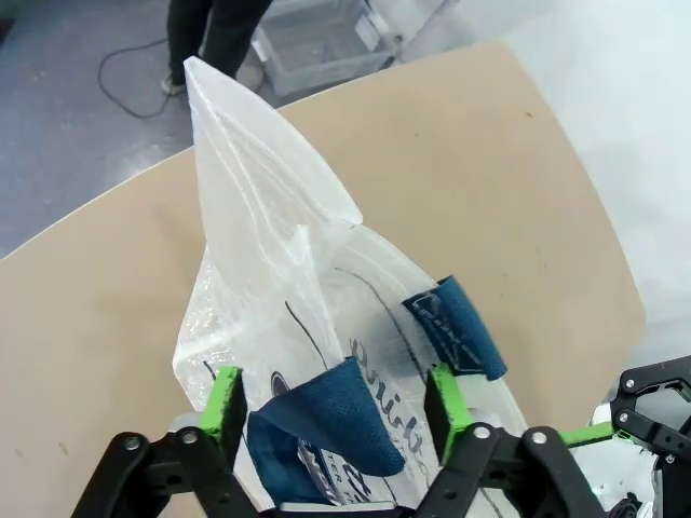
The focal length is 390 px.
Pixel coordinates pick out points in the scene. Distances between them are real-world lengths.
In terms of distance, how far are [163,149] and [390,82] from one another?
1.02m

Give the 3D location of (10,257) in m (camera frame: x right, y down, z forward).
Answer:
(-0.328, -0.007, 0.283)

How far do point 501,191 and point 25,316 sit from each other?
566 mm

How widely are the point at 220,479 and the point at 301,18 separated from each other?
5.525 feet

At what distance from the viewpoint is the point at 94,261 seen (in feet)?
1.03

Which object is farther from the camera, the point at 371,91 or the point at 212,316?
the point at 371,91

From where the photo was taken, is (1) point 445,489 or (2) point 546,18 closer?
(1) point 445,489

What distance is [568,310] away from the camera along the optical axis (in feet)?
1.63

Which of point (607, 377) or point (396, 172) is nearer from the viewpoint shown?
point (396, 172)

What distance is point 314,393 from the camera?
12.7 cm

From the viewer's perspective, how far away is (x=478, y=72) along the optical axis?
510 millimetres

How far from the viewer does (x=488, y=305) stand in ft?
1.46

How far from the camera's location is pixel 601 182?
3.667 feet

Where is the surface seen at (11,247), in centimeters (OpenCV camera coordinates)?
(-111.1, -5.6, 96.3)

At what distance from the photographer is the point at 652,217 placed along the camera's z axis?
99.5 cm

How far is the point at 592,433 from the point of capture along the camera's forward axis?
15.7cm

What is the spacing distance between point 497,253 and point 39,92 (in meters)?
1.60
